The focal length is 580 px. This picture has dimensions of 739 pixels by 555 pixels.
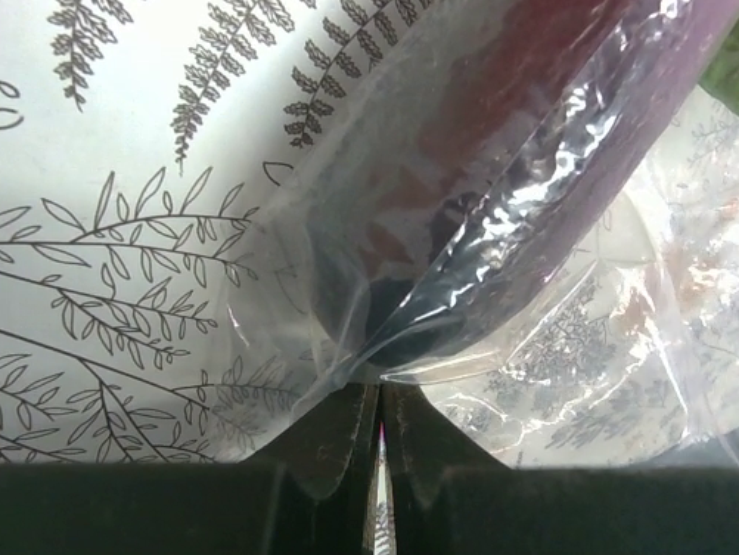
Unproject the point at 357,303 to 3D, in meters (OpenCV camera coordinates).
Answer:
(-0.002, 0.004, 0.097)

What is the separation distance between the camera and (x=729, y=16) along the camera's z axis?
0.098 meters

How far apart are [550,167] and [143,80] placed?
0.065 metres

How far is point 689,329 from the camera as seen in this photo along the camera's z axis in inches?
11.25

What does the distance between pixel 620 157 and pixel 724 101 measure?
5.8cm

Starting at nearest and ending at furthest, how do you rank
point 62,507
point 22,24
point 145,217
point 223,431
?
point 62,507 → point 22,24 → point 145,217 → point 223,431

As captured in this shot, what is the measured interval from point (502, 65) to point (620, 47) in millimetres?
18

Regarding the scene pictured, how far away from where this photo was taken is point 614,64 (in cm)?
8.8

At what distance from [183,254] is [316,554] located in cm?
7.3

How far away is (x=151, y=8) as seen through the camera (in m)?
0.088

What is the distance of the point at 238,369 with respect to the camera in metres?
0.128

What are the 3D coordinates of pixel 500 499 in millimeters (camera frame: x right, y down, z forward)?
(7, 13, 32)

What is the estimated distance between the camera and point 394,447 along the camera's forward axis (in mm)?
87

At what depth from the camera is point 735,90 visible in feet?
0.432

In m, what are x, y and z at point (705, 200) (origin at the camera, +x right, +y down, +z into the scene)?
(0.137, -0.032, 0.232)

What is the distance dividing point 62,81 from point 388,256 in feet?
0.179

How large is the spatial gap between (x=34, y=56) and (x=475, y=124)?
64mm

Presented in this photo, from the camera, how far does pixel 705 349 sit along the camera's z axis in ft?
1.008

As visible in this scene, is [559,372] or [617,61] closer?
[617,61]

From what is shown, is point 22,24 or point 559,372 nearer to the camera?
point 22,24

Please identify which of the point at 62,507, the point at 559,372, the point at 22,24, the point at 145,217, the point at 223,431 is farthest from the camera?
the point at 559,372

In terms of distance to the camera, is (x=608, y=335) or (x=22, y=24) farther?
(x=608, y=335)

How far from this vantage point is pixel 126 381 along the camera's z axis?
0.371 ft
